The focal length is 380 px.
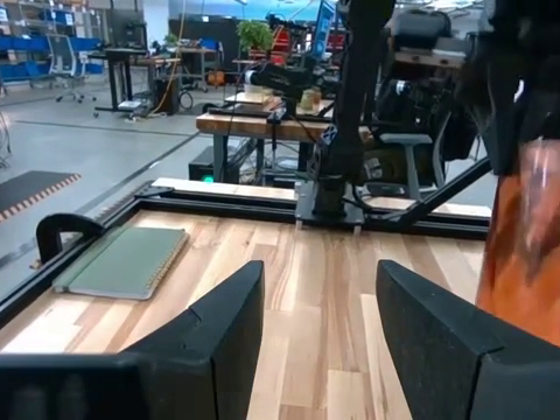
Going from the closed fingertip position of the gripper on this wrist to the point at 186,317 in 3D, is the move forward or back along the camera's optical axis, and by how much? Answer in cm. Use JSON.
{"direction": "back", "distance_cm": 4.0}

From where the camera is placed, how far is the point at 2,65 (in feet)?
16.24

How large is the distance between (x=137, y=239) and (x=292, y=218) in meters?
0.27

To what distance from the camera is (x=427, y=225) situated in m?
0.69

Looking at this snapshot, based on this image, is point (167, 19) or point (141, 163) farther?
point (167, 19)

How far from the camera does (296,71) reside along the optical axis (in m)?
1.65

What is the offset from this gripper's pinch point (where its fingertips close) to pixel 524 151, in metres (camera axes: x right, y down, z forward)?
(0.143, -0.058, 0.126)

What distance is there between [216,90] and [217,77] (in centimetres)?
25.9

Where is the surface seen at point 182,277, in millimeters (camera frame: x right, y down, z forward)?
(-135, 93, 529)

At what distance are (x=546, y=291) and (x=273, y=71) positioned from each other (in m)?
1.49

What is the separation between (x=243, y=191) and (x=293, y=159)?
7.732ft

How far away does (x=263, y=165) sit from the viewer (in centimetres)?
284.0

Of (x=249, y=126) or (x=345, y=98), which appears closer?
(x=345, y=98)

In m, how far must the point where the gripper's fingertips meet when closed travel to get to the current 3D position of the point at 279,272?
0.45

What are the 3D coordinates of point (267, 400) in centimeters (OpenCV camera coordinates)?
(-1.1, 17.8, 34.9)

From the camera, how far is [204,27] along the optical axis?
5365 millimetres

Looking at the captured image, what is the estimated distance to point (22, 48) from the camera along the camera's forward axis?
16.582 ft

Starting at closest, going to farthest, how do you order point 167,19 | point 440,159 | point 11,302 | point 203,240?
point 11,302 < point 203,240 < point 440,159 < point 167,19

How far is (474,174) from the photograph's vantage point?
2.081 feet

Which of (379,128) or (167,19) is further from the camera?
(167,19)

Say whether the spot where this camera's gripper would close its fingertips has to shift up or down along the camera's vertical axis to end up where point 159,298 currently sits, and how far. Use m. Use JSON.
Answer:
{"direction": "down", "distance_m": 0.092}

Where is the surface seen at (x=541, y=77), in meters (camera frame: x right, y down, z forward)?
(0.169, -0.086, 0.238)

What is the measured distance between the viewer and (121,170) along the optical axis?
3.52 m

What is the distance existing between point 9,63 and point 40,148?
194.2 cm

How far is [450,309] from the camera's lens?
7.3 centimetres

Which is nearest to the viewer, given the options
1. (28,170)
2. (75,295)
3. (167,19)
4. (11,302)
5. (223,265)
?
(11,302)

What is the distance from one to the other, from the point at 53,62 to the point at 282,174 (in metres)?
4.47
